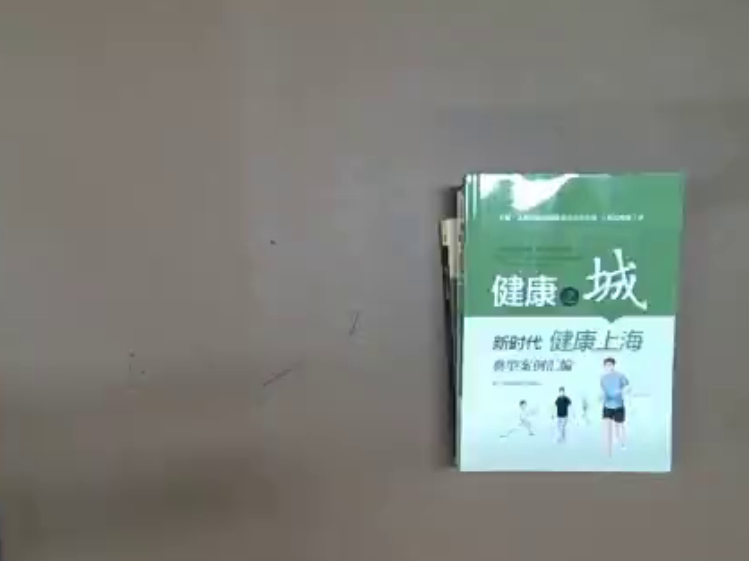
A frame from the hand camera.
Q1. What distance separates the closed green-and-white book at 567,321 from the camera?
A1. about 21.9 inches

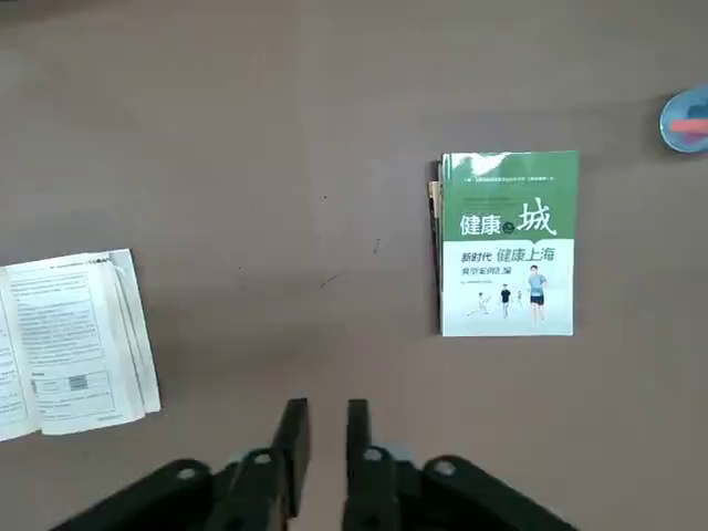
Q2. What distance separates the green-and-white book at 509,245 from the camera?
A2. about 21.9 inches

